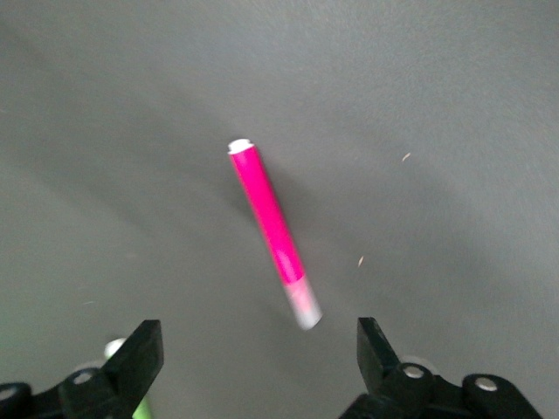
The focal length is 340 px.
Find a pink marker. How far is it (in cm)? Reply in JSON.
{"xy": [271, 229], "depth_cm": 21.6}
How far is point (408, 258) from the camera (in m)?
0.217
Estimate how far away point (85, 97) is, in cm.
22.4
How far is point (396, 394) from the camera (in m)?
0.095
